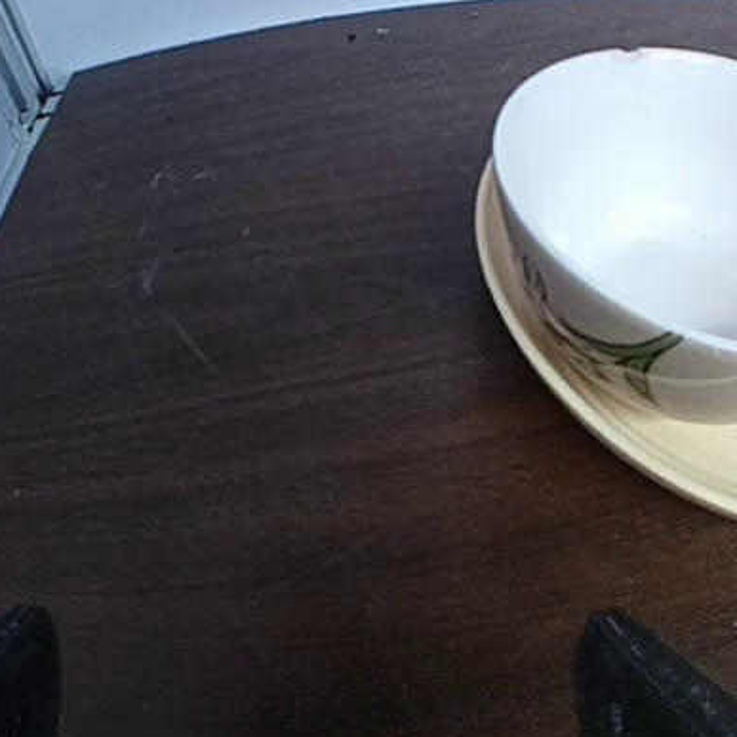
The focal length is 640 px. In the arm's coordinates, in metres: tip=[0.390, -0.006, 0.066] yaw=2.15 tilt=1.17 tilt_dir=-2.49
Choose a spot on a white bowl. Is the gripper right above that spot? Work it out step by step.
White bowl: at (707, 221)
Spot straight below the gripper: (357, 703)
Gap right in the image ≈ 0.122 m
Gap up in the image ≈ 0.120 m
Image right, in the arm's axes = (cos(yaw), sin(yaw)) = (cos(2.15), sin(2.15)) = (-0.547, 0.837)
Image up, in the arm's axes = (-sin(yaw), cos(yaw)) = (-0.837, -0.547)
Move = gap right × image right + gap up × image up = 0.122 × (-0.547, 0.837) + 0.120 × (-0.837, -0.547) = (-0.167, 0.036) m
New position = tip + move = (0.390, -0.006) + (-0.167, 0.036) = (0.223, 0.030) m
Distance to move = √((-0.167)² + 0.036²) = 0.171 m
Lined up (within 0.02 m)? 0.171 ≥ 0.02, so no
